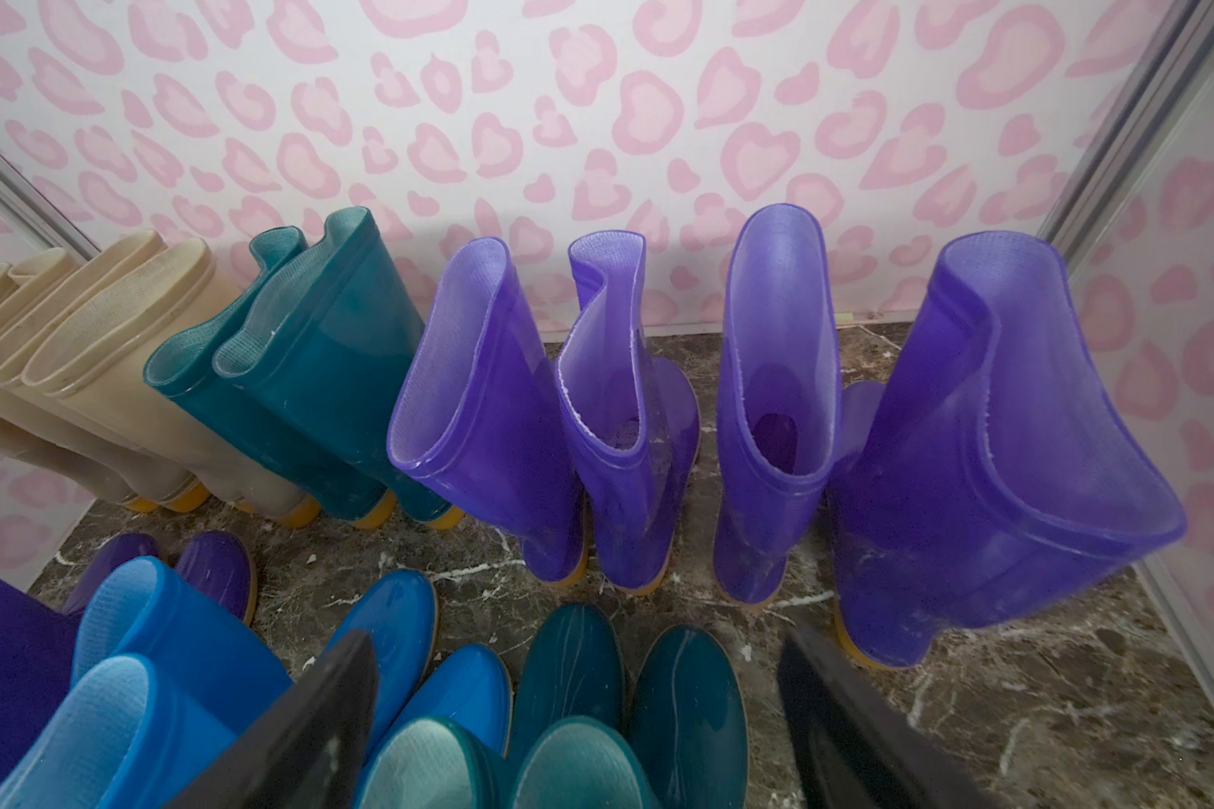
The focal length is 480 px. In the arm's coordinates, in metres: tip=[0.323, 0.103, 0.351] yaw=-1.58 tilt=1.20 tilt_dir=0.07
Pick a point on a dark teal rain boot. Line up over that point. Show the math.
Dark teal rain boot: at (689, 742)
Going straight down, the gripper lands at: (624, 724)
Offset right in the image ≈ 0.017 m
Offset up in the image ≈ 0.022 m (as if seen from straight overhead; perspective puts the point's pixel below the landing spot)
Image right, in the arm's axes = (cos(yaw), sin(yaw)) = (cos(-1.58), sin(-1.58)) = (-0.009, -1.000)
Image up, in the arm's axes = (-sin(yaw), cos(yaw)) = (1.000, -0.009)
Move = offset right * image right + offset up * image up = 0.017 * (-0.009, -1.000) + 0.022 * (1.000, -0.009) = (0.022, -0.017) m
Goal = tip + move = (0.323, 0.103) + (0.022, -0.017) = (0.345, 0.086) m
Length of the move = sqrt(0.022^2 + (-0.017)^2) = 0.028 m
Lined up already (within 0.02 m)? 0.028 >= 0.02, so no
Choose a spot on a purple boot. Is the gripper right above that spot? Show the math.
Purple boot: at (637, 491)
Going straight down, the gripper lands at: (624, 724)
Offset right in the image ≈ 0.007 m
Offset up in the image ≈ 0.102 m
Image right, in the arm's axes = (cos(yaw), sin(yaw)) = (cos(-1.58), sin(-1.58)) = (-0.009, -1.000)
Image up, in the arm's axes = (-sin(yaw), cos(yaw)) = (1.000, -0.009)
Move = offset right * image right + offset up * image up = 0.007 * (-0.009, -1.000) + 0.102 * (1.000, -0.009) = (0.102, -0.008) m
Goal = tip + move = (0.323, 0.103) + (0.102, -0.008) = (0.425, 0.095) m
Length of the move = sqrt(0.102^2 + (-0.008)^2) = 0.102 m
Lined up (within 0.02 m)? 0.102 >= 0.02, so no
